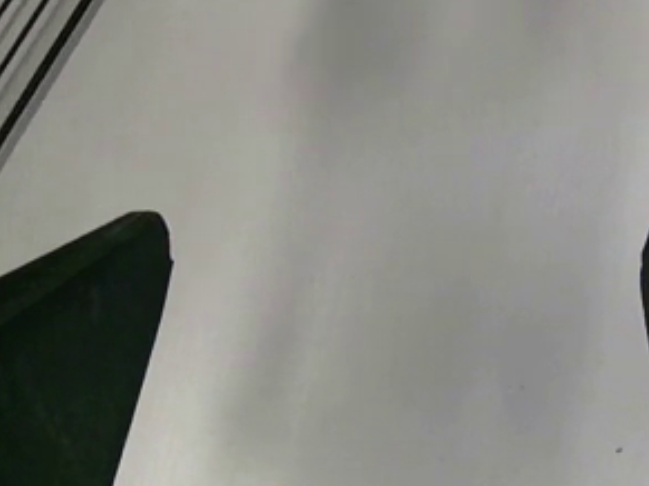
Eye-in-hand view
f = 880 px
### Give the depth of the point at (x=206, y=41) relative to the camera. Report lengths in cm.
44.2 cm.

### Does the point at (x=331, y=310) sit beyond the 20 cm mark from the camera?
Yep.

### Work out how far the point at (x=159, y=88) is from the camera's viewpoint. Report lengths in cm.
43.7 cm.

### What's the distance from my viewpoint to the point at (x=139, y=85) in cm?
43.8 cm.

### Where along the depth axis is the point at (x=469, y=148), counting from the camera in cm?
42.9 cm.

